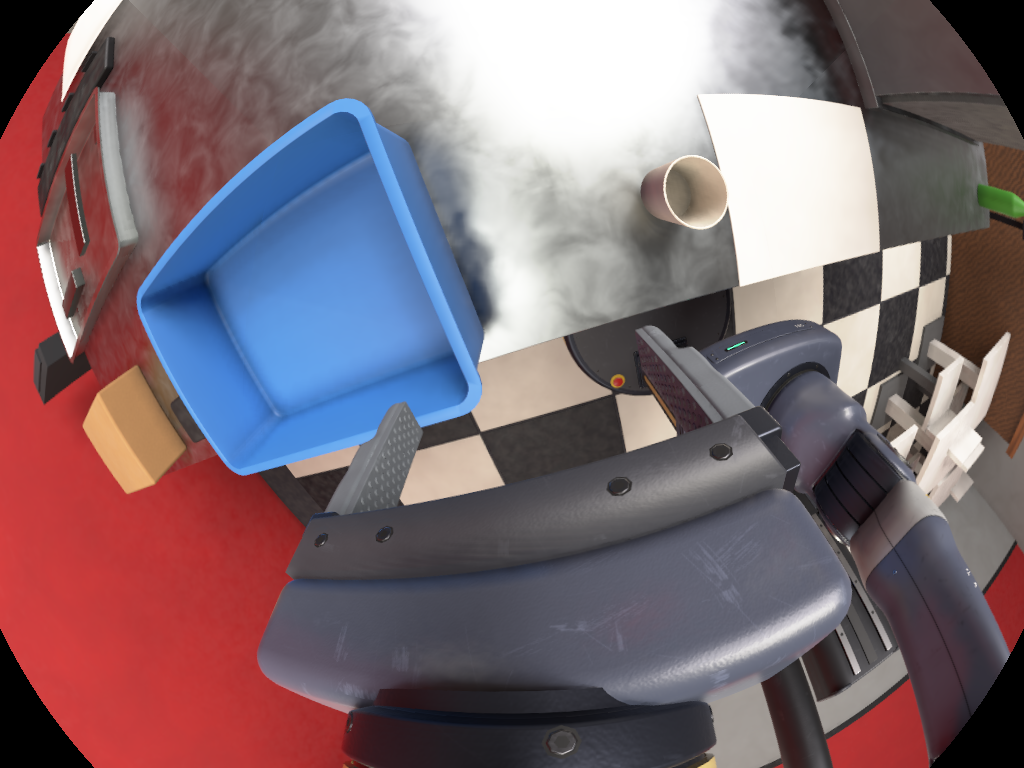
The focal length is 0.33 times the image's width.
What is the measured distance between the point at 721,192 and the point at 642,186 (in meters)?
0.085

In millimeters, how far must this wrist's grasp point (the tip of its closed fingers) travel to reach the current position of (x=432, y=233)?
200

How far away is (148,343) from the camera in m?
0.383

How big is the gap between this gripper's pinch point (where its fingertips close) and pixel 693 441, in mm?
101

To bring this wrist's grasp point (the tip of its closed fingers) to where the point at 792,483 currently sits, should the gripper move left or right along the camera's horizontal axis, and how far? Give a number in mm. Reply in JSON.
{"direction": "right", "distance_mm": 61}

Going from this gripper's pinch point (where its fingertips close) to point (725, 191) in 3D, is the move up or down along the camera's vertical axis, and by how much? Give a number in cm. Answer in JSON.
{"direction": "up", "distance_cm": 17.9}

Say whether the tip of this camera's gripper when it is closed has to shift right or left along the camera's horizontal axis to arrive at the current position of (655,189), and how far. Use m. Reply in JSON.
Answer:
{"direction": "right", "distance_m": 0.128}

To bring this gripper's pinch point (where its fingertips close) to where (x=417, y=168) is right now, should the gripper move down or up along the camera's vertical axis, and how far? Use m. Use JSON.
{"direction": "up", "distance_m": 0.217}

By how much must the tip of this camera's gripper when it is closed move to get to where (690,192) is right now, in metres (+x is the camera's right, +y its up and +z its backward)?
(0.189, 0.208, -0.139)

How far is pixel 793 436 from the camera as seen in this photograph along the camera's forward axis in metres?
0.317

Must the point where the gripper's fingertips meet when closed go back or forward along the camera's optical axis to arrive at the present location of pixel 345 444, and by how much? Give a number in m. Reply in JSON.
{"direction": "forward", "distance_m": 0.149}

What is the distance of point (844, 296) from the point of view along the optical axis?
3.653 feet

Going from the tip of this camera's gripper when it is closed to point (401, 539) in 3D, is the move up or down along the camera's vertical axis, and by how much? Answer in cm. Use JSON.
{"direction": "down", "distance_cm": 3.2}

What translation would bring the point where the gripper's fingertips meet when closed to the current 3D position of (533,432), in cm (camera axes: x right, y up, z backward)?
(9.0, -21.2, -132.6)

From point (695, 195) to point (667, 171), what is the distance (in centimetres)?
8.4

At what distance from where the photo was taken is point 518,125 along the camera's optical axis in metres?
0.278

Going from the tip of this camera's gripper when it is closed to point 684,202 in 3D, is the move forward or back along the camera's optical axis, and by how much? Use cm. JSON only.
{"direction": "forward", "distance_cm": 14.5}

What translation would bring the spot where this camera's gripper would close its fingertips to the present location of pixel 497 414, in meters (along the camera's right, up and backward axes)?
(-0.065, -0.128, -1.283)

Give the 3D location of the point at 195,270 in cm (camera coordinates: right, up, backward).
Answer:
(-41.4, 14.9, -29.3)
